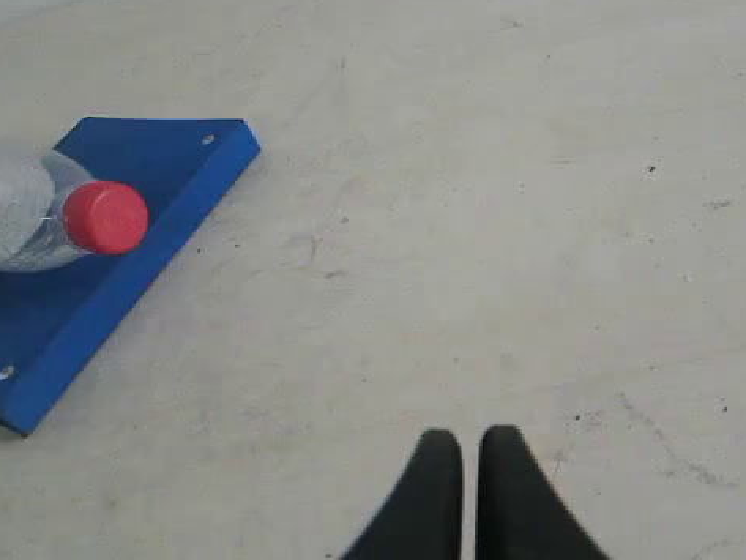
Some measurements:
Please say distance from gripper finger tip until the bottle at (x=65, y=216). (Unit: m) Reply in plain English.
From the fingertips, the distance to the bottle at (x=65, y=216) comes to 0.289 m.
How far is the binder at (x=89, y=300) laterally from where the fingertips are? (Unit: m) Reply in plain English.
Measured sideways from the fingers, the position of the binder at (x=89, y=300) is 0.177 m left.
